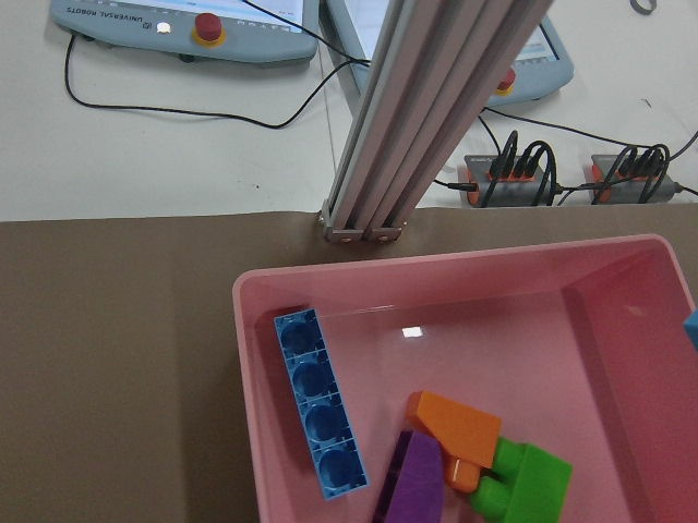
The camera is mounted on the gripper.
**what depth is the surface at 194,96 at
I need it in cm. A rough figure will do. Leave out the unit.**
59

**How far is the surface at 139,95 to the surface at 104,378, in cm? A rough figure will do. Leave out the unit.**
35

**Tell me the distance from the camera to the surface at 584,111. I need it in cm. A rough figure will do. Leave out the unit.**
70

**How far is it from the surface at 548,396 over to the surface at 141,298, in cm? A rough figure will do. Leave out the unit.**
34

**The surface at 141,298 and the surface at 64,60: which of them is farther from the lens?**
surface at 64,60

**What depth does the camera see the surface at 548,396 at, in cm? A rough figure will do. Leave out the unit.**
43

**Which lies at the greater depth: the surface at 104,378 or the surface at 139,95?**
surface at 139,95

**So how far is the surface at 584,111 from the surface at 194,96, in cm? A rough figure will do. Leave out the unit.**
51

